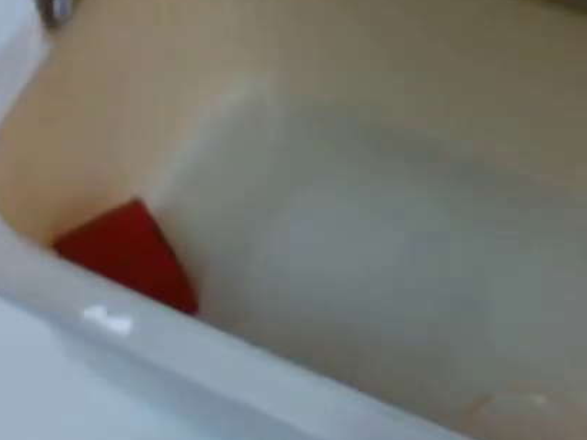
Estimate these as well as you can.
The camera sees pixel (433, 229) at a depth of 50.3 centimeters.
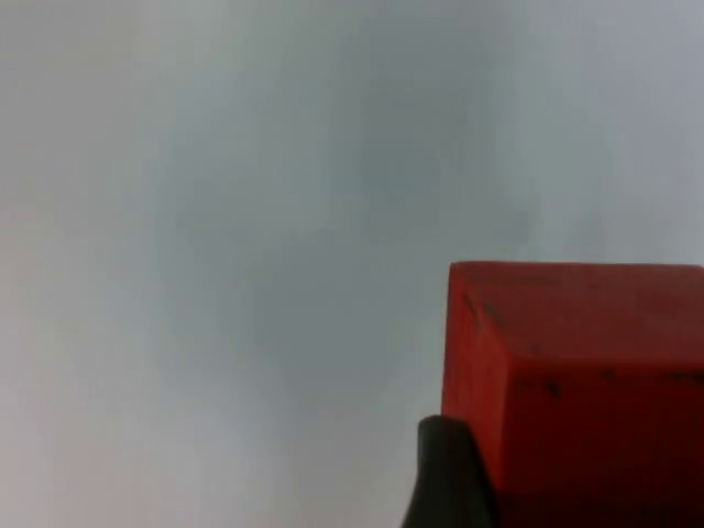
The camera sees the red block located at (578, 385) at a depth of 8.7 centimeters.
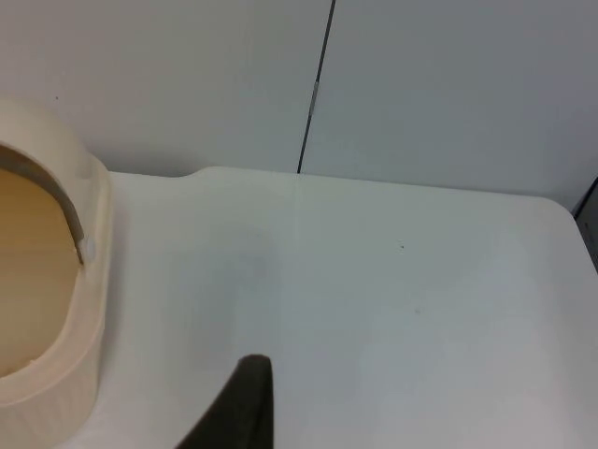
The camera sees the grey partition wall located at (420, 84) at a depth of 63.9 centimeters.
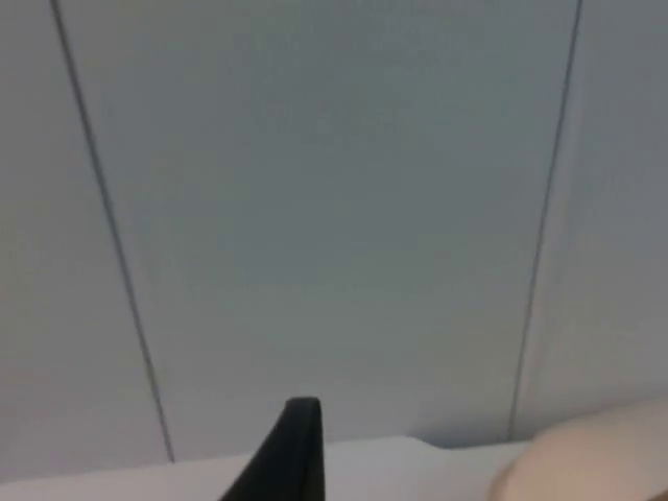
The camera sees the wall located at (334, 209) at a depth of 57.3 centimeters.
